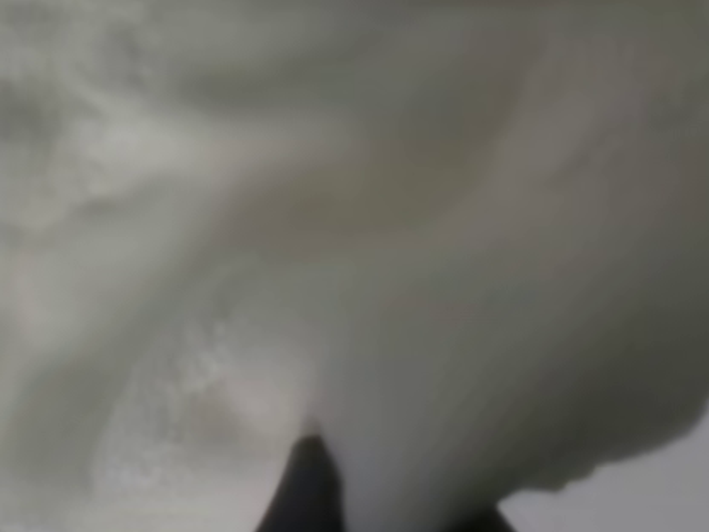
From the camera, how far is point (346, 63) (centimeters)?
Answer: About 15.2 centimeters from the camera.
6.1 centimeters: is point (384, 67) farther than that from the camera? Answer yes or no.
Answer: yes
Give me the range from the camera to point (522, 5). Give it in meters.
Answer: Estimated at 0.150 meters.
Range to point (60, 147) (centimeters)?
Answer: Looks like 15.9 centimeters.
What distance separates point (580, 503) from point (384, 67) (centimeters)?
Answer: I get 7.2 centimeters.
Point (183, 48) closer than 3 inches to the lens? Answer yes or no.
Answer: no
